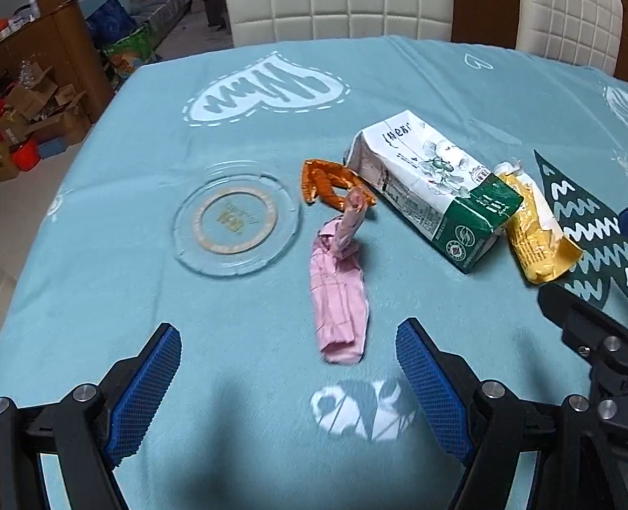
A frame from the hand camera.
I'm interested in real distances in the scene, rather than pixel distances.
As the crow flies, the point at column 195, row 43 to the point at column 573, row 222 is 122in.
Looking through the camera, the point at column 195, row 43 is about 93in away.
The 3D distance between the point at column 94, row 379 and the point at column 201, row 34 comes to 131in.
The range from the camera to the point at column 573, row 222 is 8in.
The estimated depth of the point at column 230, row 53 from the camera is 15in.
Weighing the point at column 94, row 379 against the point at column 321, row 98 for camera distance, the nearer is the point at column 94, row 379.
Looking through the camera, the point at column 372, row 290 is about 7in away.
Looking through the camera, the point at column 201, row 34 is about 99in away.
